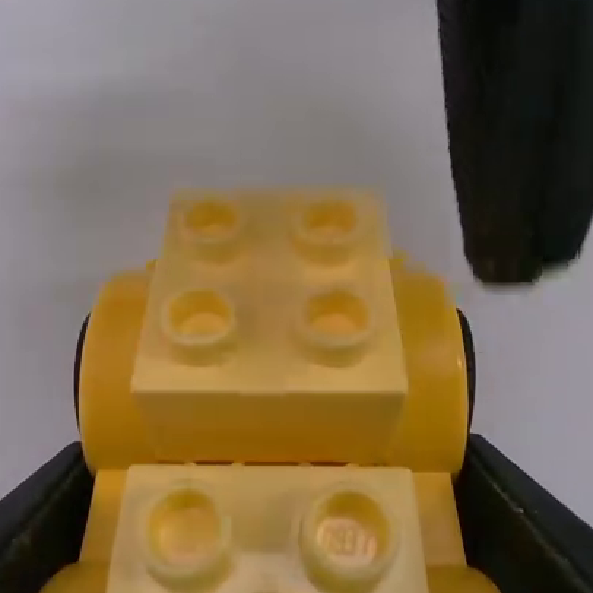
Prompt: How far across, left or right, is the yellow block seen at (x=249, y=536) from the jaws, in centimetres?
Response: left: 0.3

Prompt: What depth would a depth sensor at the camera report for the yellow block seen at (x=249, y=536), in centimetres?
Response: 6.1

